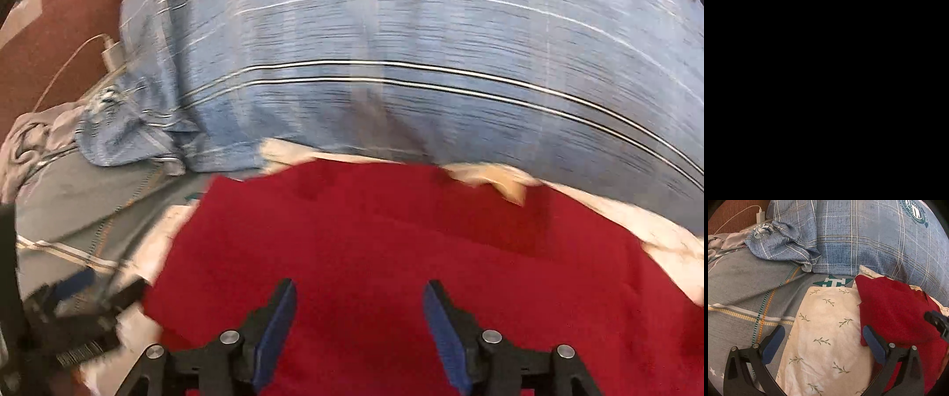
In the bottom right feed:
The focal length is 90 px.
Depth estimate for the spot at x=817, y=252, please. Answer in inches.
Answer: 9.1 inches
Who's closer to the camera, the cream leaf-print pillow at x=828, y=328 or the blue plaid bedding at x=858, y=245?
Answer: The cream leaf-print pillow
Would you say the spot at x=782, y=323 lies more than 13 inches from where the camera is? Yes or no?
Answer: No
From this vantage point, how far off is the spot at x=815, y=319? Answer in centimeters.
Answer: 15.3 centimeters
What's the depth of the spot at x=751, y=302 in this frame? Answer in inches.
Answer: 4.8 inches
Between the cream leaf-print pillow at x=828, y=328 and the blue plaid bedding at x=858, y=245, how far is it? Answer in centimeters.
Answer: 21.3 centimeters
